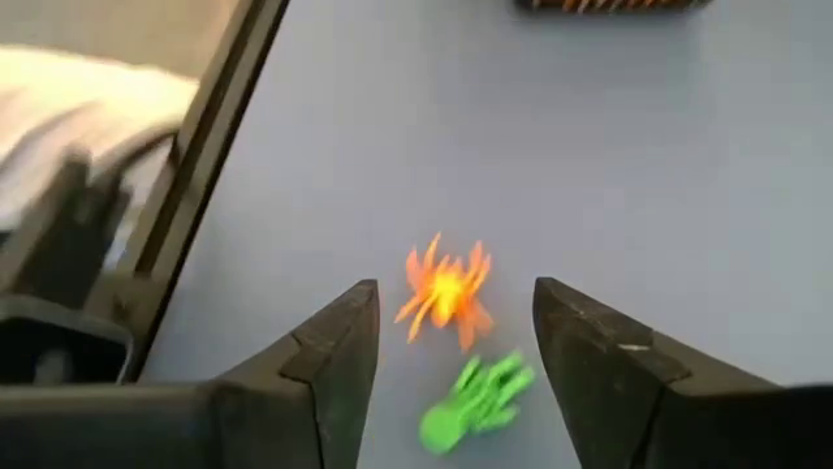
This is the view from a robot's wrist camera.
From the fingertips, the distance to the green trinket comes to 3 centimetres.
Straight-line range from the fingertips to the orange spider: 3 centimetres.
